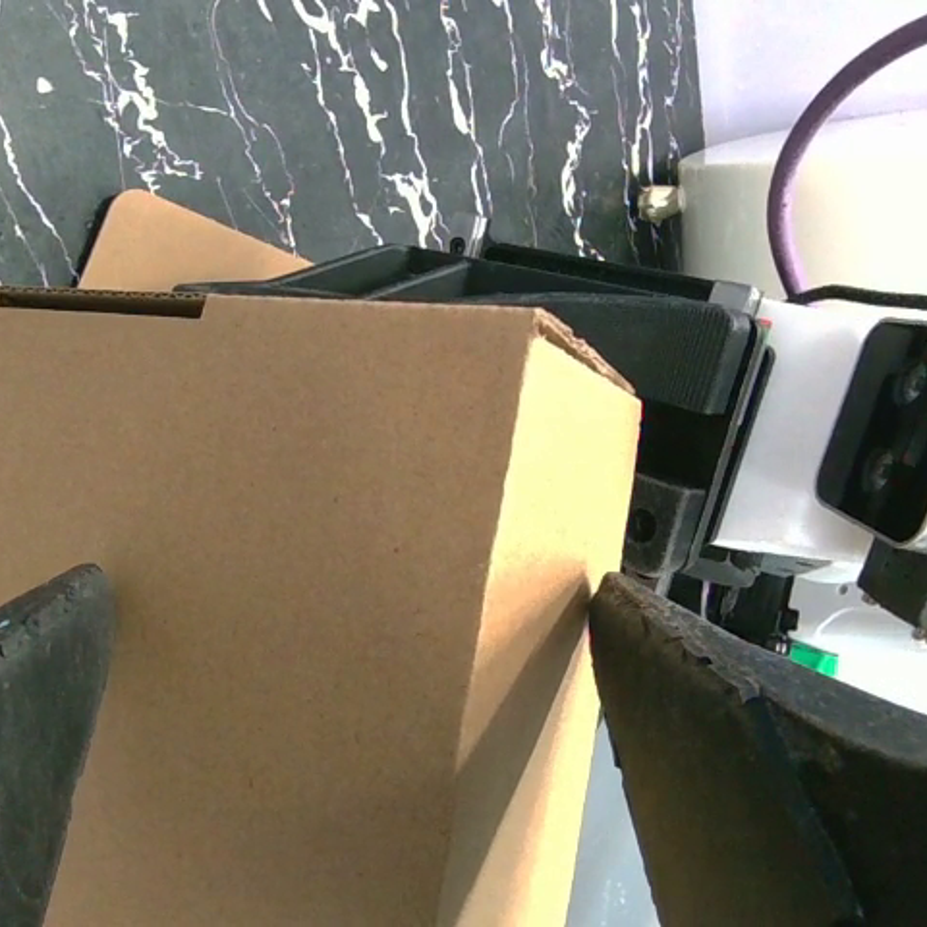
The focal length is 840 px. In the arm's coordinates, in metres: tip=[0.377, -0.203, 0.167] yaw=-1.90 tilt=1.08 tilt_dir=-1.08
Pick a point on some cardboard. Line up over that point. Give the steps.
Cardboard: at (331, 472)
Where the gripper would land: (346, 570)
Gap right in the image ≈ -0.018 m
Gap up in the image ≈ 0.021 m
Image right, in the arm's axes = (cos(yaw), sin(yaw)) = (cos(-1.90), sin(-1.90)) = (-0.323, -0.946)
Image up, in the arm's axes = (-sin(yaw), cos(yaw)) = (0.946, -0.323)
Move = gap right × image right + gap up × image up = -0.018 × (-0.323, -0.946) + 0.021 × (0.946, -0.323) = (0.026, 0.010) m
Goal = tip + move = (0.377, -0.203) + (0.026, 0.010) = (0.403, -0.193) m
Length of the move = √(0.026² + 0.010²) = 0.028 m
Lined up before the move (within 0.02 m)? 0.028 ≥ 0.02, so no
